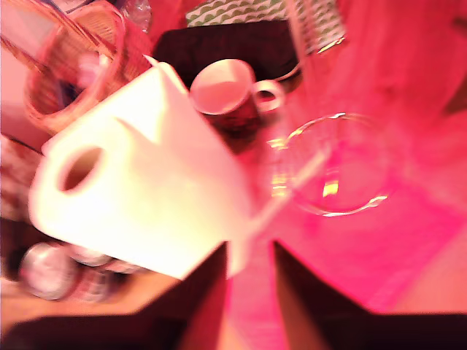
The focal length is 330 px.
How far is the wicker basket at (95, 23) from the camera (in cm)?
52.4
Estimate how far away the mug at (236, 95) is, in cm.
44.1
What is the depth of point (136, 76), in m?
0.483
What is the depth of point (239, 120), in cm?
42.8
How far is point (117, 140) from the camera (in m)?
0.253
